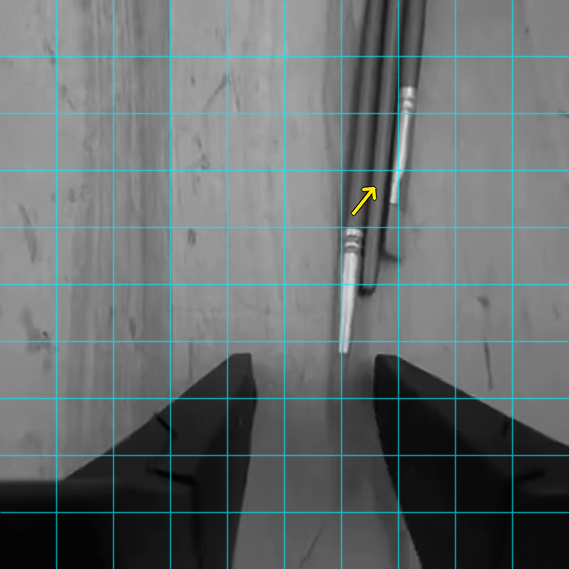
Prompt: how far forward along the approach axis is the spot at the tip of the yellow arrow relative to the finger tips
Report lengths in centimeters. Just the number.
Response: 1.0

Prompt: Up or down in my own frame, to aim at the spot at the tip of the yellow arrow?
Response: up

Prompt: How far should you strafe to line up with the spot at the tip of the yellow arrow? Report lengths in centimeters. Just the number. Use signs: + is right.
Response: 1.3

